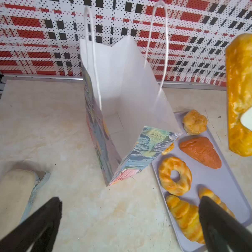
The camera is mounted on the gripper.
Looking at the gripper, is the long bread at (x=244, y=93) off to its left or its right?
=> Right, that's it.
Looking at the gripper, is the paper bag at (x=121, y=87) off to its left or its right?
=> Left, that's it.
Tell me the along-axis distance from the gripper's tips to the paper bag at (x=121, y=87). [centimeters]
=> Still 30.9 centimeters.
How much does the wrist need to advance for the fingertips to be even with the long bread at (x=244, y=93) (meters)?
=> Around 0.083 meters to go.
